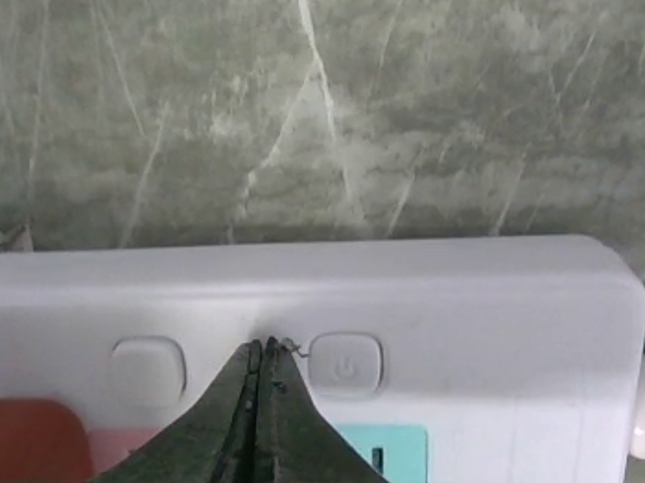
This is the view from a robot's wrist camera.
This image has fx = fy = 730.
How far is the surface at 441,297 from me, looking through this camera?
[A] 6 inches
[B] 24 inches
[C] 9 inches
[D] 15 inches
A
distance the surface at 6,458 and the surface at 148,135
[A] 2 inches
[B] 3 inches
B
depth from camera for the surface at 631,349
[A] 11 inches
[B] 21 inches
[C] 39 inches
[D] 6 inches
D
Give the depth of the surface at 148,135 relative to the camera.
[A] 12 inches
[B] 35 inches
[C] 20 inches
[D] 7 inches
D
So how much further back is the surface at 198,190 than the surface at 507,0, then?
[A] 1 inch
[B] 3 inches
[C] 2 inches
A
